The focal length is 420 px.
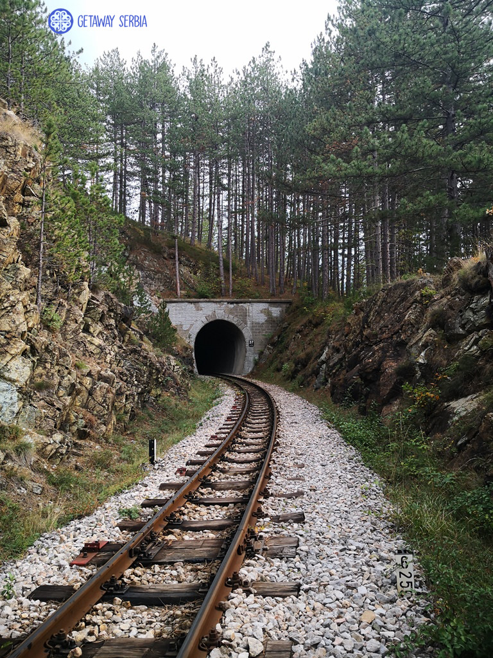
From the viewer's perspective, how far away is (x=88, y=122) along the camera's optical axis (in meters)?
19.5

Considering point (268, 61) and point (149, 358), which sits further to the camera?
point (268, 61)

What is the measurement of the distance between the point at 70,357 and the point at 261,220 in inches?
781

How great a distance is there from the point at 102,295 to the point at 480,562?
456 inches

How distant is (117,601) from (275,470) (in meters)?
4.00

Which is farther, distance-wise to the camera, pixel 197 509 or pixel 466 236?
pixel 466 236

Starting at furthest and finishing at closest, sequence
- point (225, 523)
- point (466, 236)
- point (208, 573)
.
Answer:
point (466, 236), point (225, 523), point (208, 573)

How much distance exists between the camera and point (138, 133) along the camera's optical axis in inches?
1409

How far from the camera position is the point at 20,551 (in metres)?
4.62

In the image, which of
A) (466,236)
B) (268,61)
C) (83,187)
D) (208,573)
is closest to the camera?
(208,573)

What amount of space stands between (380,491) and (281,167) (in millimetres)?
24477

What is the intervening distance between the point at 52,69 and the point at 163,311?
10.0 m

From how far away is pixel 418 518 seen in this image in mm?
4719

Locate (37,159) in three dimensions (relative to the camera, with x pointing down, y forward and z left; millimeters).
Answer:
(-3893, 9688, 4809)

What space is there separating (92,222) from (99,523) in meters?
10.3

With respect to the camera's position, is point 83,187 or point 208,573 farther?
point 83,187

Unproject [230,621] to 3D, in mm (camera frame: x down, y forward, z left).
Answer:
(2209, 3180, 119)

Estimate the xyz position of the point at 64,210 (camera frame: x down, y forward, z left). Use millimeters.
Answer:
(-2658, 9445, 4084)

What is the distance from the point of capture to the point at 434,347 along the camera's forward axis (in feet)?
28.6

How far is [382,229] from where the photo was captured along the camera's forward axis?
19062 mm

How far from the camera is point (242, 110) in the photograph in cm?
3362

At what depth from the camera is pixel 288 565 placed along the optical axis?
162 inches

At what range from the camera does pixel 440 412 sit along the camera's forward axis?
24.2 ft
